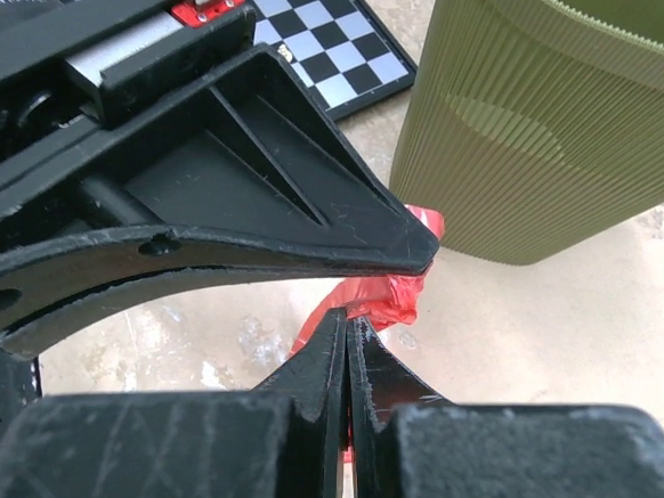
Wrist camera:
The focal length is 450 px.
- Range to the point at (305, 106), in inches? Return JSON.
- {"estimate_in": 5.2}
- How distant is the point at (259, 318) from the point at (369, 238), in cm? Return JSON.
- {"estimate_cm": 31.8}
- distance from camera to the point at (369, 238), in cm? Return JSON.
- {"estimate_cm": 13.1}
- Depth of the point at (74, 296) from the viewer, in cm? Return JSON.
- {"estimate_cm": 11.2}
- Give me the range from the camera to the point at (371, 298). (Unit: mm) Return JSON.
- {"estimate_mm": 142}
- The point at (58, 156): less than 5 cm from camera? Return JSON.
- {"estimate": false}
